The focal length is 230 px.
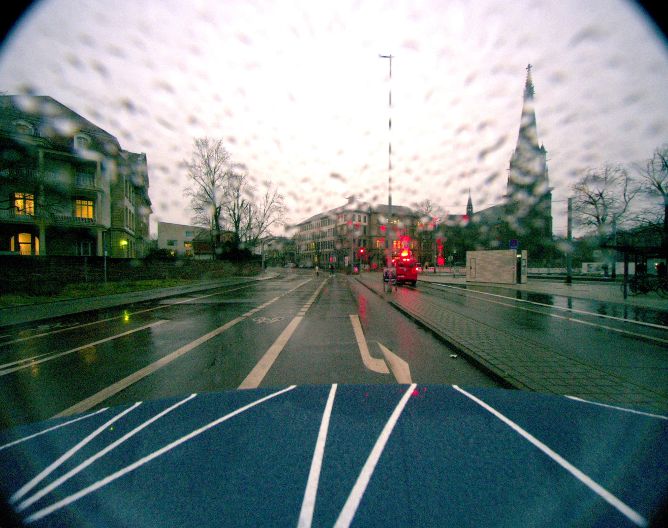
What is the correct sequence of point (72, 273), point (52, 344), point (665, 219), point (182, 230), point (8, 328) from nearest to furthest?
1. point (52, 344)
2. point (8, 328)
3. point (72, 273)
4. point (665, 219)
5. point (182, 230)

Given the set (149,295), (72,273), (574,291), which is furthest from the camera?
(72,273)

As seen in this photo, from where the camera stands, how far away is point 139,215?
41116 millimetres

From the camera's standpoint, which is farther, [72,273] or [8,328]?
[72,273]

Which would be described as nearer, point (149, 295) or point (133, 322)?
point (133, 322)

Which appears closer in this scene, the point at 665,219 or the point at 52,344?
the point at 52,344

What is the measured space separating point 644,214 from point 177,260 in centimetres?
7216

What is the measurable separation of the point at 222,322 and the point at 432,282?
18232 mm

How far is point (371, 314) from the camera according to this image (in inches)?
307

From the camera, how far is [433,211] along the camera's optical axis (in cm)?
6961

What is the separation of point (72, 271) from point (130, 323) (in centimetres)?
2054

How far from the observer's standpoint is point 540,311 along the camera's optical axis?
27.6ft

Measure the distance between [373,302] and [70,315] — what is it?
11112mm

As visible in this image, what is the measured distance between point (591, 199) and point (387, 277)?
56368mm

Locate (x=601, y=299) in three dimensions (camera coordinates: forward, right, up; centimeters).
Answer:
(1135, 1290, -159)

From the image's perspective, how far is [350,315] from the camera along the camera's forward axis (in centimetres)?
773

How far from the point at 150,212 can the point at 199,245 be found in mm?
15518

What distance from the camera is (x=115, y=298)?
11846mm

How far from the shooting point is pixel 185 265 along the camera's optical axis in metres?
26.6

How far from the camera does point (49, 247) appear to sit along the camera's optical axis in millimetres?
27739

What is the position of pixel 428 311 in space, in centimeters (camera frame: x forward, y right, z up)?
(760, 304, -144)

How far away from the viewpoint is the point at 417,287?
57.1ft

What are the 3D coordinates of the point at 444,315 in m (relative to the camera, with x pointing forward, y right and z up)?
(6.96, 3.23, -1.44)
